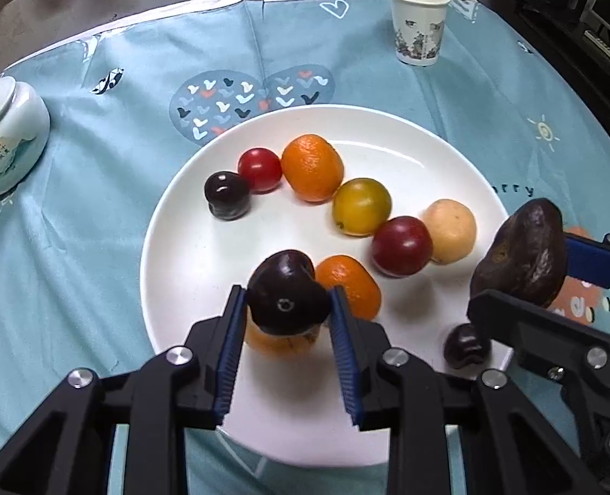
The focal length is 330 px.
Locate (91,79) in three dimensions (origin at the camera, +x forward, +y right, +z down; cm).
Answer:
(31.0, -26.5, -20.2)

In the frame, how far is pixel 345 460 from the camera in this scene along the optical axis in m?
0.150

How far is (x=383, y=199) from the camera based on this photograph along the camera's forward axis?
0.690 ft

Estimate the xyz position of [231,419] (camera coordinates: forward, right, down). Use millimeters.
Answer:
(162, -38, 95)

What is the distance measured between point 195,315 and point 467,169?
0.223 meters

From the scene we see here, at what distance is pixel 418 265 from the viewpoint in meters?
0.199

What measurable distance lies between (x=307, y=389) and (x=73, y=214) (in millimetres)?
234

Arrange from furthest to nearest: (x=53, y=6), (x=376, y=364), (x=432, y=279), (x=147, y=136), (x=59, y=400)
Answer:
(x=53, y=6) → (x=147, y=136) → (x=432, y=279) → (x=376, y=364) → (x=59, y=400)

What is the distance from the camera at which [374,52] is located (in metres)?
0.331

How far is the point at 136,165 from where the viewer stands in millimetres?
258

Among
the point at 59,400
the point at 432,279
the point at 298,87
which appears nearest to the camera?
the point at 59,400

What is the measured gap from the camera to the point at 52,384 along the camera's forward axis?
17.8 cm

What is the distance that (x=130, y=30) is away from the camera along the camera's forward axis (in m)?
0.350

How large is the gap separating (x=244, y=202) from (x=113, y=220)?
11.6cm

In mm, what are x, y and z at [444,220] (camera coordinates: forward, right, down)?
(209, 94, -16)

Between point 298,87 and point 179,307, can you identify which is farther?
point 298,87

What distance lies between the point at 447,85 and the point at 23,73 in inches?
23.97

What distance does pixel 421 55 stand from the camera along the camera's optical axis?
0.312 m

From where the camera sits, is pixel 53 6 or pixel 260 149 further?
pixel 53 6

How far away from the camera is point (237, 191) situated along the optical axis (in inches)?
8.32

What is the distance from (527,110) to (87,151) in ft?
1.564

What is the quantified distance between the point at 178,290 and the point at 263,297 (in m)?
0.110

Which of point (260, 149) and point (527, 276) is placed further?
point (260, 149)
